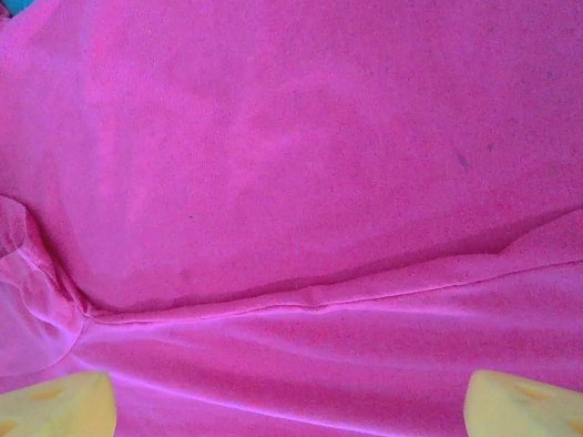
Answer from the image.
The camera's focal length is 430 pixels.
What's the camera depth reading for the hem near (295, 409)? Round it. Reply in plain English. The camera is separated from the hem near (295, 409) by 24 cm.
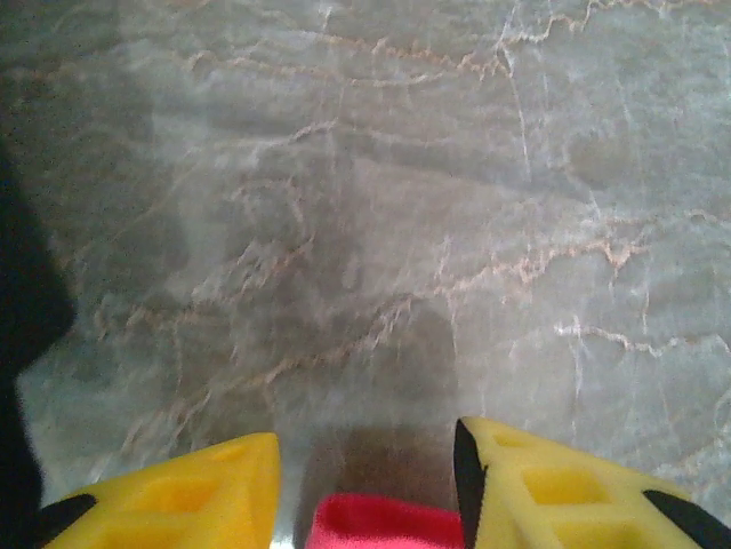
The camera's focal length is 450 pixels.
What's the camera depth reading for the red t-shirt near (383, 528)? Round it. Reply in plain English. The camera is separated from the red t-shirt near (383, 528) by 9 cm.
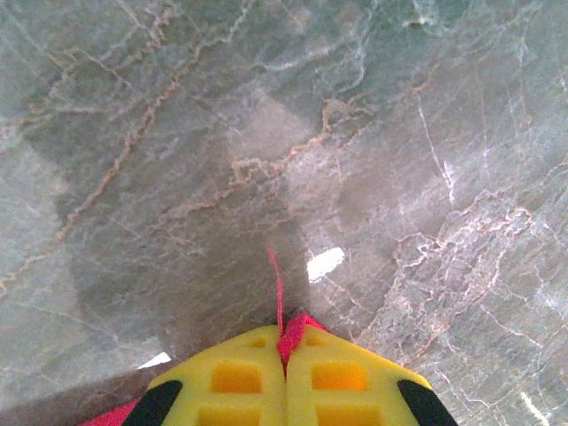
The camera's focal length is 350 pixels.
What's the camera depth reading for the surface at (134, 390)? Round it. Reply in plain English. The camera is separated from the surface at (134, 390) by 9 cm.
